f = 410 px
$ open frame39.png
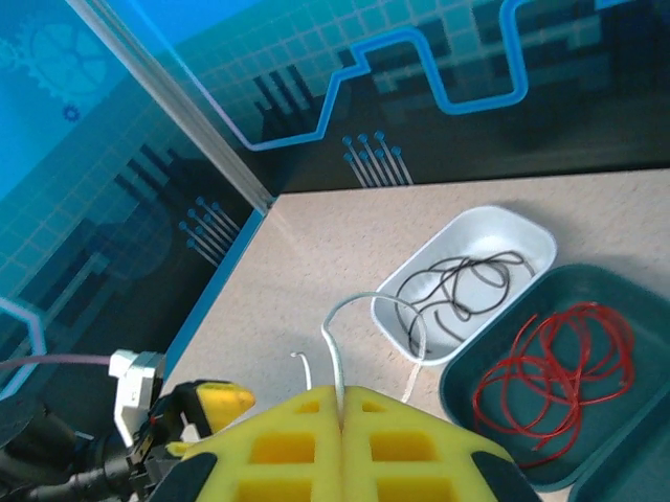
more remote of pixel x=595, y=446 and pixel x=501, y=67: pixel x=501, y=67
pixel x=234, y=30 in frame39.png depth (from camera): 689 mm
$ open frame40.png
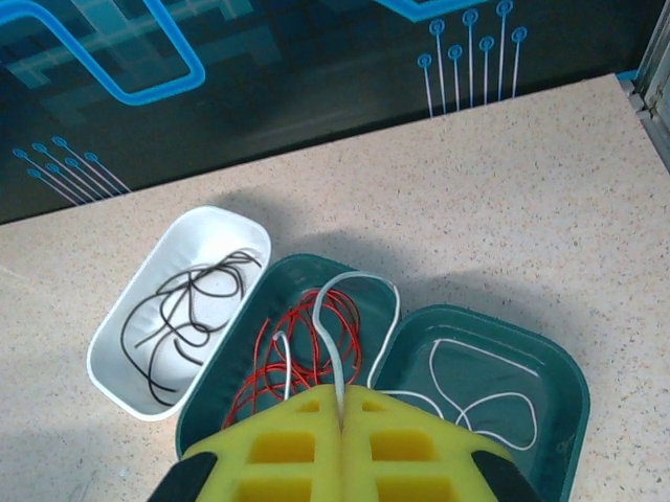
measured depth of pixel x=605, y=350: 380 mm
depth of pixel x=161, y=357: 511 mm
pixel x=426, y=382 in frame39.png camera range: 551 mm
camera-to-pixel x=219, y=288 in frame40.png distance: 535 mm
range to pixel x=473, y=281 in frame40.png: 446 mm
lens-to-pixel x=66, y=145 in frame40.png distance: 590 mm
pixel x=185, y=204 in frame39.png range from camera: 917 mm
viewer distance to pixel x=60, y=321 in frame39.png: 726 mm
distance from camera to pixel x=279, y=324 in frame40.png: 473 mm
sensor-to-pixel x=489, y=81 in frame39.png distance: 580 mm
